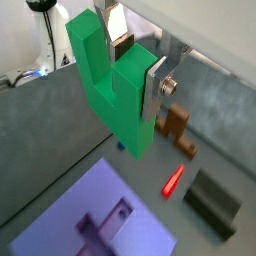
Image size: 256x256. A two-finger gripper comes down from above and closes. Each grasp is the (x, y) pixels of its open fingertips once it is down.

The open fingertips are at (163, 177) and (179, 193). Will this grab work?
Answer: Yes

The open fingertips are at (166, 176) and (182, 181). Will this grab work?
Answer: Yes

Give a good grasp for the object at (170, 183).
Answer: [[167, 175], [179, 187]]

